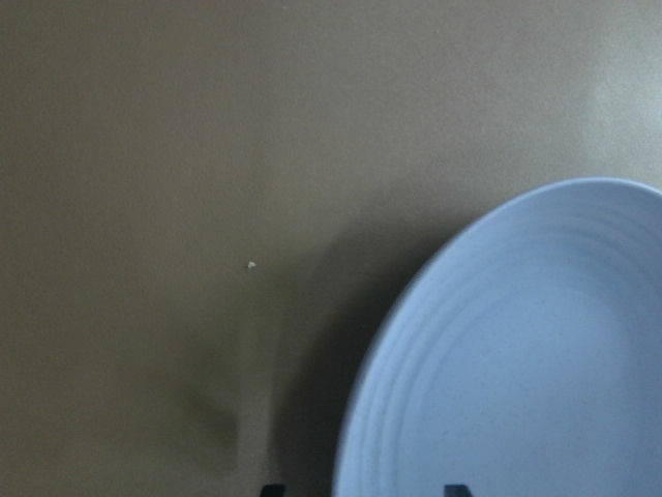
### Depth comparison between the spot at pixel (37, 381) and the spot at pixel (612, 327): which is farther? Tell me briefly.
The farther one is the spot at pixel (612, 327).

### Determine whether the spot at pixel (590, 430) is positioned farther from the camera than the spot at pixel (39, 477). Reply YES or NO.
YES

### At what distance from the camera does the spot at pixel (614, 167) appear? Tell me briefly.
22.7 cm.

